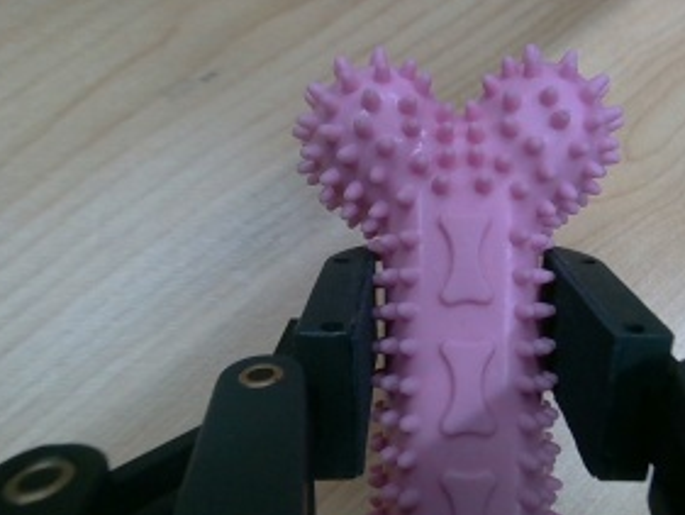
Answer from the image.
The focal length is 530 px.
Which one's nearer, pixel (23, 330) or the pink spiked bone toy near (464, 269)?

That's the pink spiked bone toy near (464, 269).

Please tell me the depth of pixel (8, 133) as seen from the camera. Round it.

About 7 in from the camera.

I'd like the distance from the camera to pixel (154, 252). Round it.

It's roughly 6 in from the lens.

which of pixel (23, 230) and pixel (469, 313) does the camera see from farther away

Pixel (23, 230), I'd say.

Give me the direct distance from the pink spiked bone toy near (464, 269) to pixel (430, 23). Round it.

The distance is about 5 in.

So how far away from us is pixel (430, 23) in this picture? Round it.

7 in.

How far back from the lens is pixel (603, 142)? Round it.

The depth is 3 in.

